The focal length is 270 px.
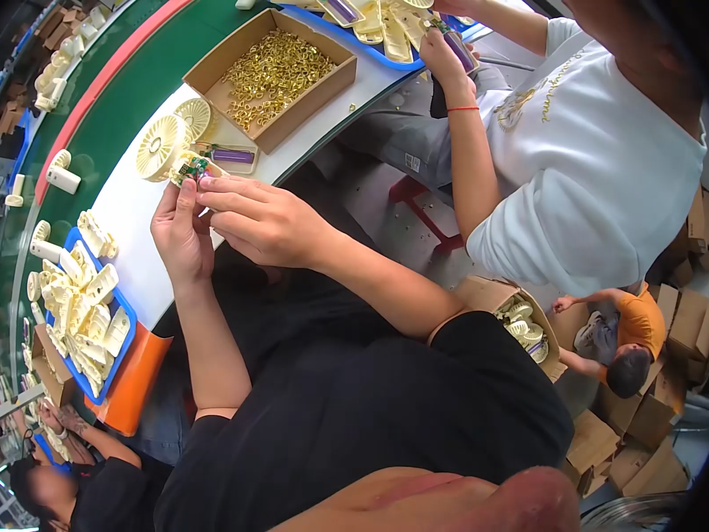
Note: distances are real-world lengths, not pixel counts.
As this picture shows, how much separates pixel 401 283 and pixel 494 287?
0.658 meters

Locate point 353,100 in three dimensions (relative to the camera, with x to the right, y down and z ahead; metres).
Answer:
(0.004, -0.261, 0.371)

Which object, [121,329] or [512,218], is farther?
[121,329]

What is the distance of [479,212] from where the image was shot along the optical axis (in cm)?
32.3

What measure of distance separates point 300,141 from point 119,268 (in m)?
0.419

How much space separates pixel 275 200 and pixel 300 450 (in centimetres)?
25.1

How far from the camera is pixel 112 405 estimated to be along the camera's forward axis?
15.95 inches

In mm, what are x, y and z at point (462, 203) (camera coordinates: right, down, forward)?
(144, -83, 335)

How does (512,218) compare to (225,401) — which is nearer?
(512,218)

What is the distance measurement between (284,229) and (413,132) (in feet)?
1.500

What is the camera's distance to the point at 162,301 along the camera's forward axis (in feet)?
1.318

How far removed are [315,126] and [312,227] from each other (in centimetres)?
19.2

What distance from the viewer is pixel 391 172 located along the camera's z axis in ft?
3.555

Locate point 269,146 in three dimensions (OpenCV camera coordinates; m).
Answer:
(-0.122, -0.180, 0.364)

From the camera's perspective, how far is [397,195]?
108.4cm

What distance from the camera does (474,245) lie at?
1.144 feet

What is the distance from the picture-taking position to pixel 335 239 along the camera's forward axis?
12.61 inches

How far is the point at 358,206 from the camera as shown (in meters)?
1.140

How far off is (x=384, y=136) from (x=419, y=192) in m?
0.484

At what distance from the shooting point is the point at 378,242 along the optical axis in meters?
1.140
